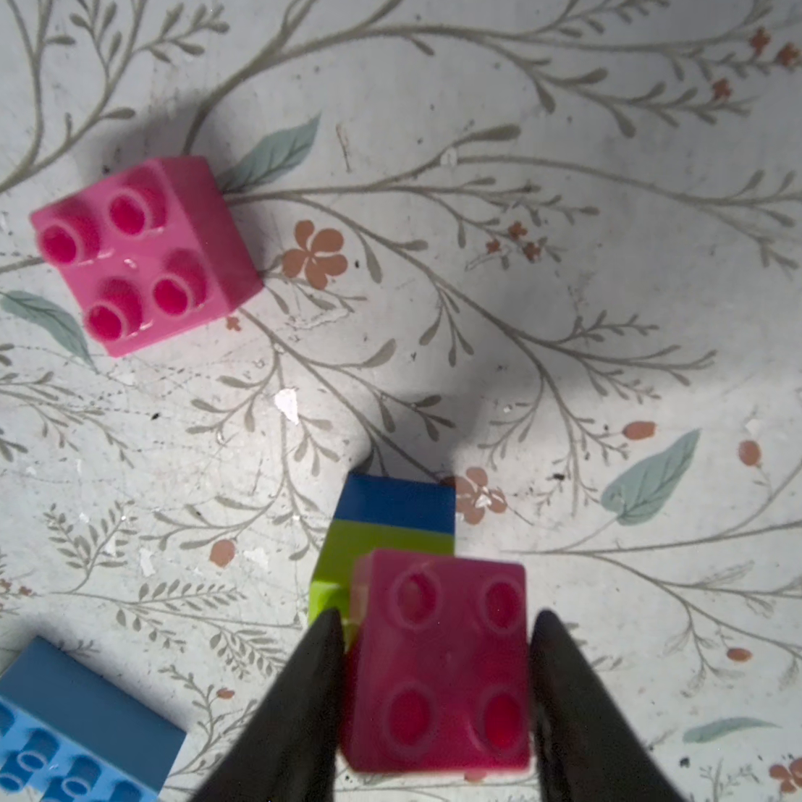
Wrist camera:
<question>Would pulling the lime green brick near (355,538) toward the pink brick near (142,245) mean dragging it to the right in the image? Format: JSON</question>
<answer>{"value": "no"}</answer>
<question>Say the pink brick near (142,245) is blown rightward. Does it drift toward the edge or the middle of the image? Format: JSON</question>
<answer>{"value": "the middle"}</answer>
